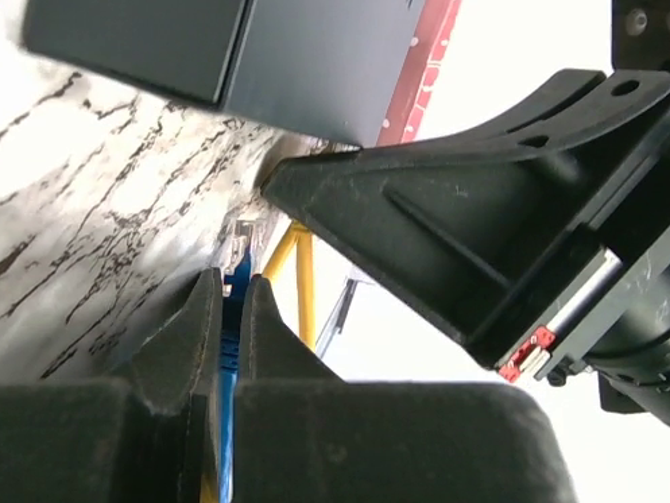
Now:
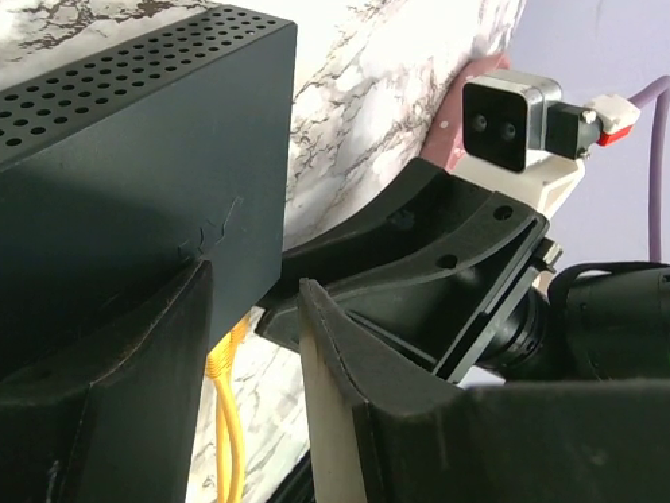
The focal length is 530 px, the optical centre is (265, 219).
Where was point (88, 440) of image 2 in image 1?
on the gripper
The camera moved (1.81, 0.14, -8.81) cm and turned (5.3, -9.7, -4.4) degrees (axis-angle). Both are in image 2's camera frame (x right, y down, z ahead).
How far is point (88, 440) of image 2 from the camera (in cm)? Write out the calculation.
In image 1: it moves with the camera, so can't triangulate
Depth ≈ 6.1 cm
